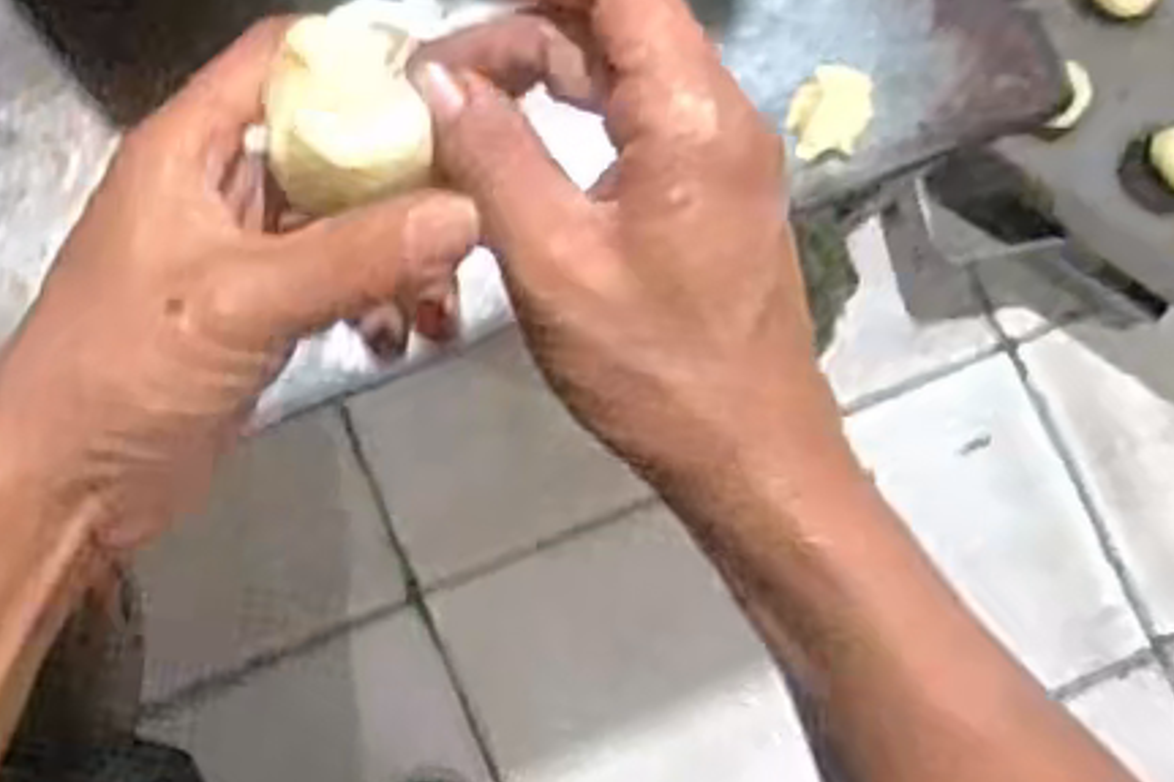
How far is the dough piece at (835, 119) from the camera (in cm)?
73.2
